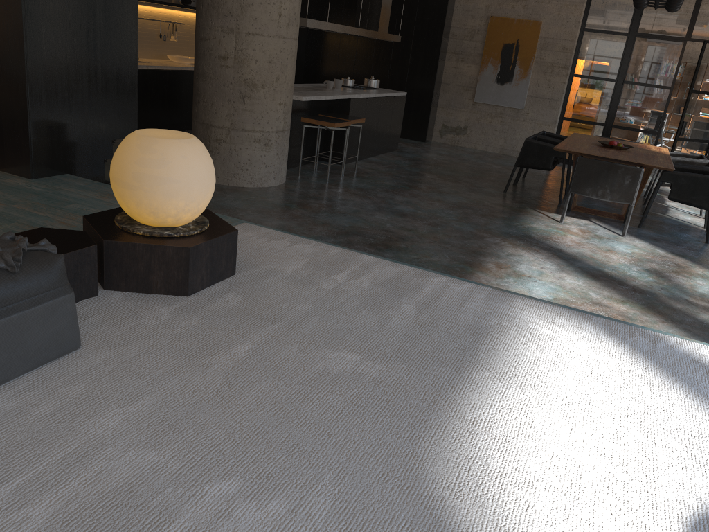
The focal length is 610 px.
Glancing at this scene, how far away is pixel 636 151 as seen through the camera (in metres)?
7.82

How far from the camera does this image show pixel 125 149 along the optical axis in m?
2.63

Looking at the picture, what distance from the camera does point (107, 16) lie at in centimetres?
441

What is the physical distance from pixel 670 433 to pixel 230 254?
1.97 metres

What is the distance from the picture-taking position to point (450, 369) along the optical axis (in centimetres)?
237

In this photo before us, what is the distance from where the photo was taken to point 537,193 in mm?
8332

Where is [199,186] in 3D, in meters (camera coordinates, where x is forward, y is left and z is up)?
(2.71, 0.68, 0.35)

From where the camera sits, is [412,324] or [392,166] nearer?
[412,324]

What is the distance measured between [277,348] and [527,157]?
6.32m

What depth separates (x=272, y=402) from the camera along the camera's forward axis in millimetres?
2012

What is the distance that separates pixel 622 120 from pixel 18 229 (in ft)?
33.5

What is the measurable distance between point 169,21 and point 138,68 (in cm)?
212

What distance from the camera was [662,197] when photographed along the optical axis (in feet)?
30.6

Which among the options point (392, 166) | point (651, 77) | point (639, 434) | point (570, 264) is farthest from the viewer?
point (651, 77)

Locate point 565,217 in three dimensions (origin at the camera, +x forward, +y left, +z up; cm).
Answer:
(720, -247, 57)

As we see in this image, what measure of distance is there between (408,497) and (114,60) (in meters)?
4.10

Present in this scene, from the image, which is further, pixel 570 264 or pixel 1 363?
pixel 570 264

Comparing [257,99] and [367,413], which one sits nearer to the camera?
[367,413]

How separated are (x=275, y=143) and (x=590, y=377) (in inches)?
192

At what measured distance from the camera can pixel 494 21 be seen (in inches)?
431

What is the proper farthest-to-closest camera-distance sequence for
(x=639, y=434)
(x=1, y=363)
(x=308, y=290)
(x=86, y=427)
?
(x=308, y=290) > (x=639, y=434) > (x=1, y=363) > (x=86, y=427)

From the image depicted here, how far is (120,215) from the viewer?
2.87 m

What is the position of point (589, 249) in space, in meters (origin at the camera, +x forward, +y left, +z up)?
(5.99, -2.29, 0.16)
